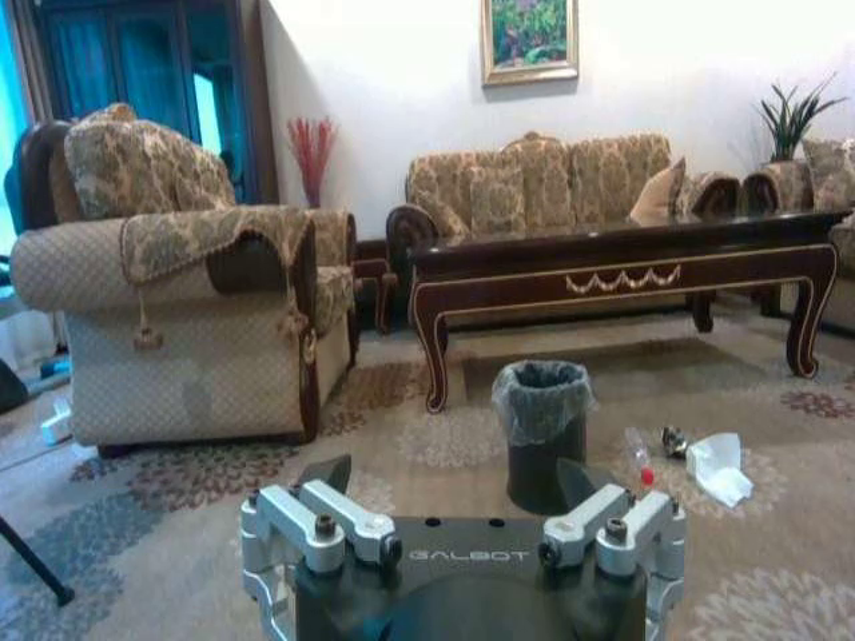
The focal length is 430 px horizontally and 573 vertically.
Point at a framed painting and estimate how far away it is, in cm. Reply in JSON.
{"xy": [529, 36], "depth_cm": 346.6}
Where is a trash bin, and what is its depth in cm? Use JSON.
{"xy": [541, 397], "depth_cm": 108.3}
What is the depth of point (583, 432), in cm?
113.2
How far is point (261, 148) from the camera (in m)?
3.424
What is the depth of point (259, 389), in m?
1.552
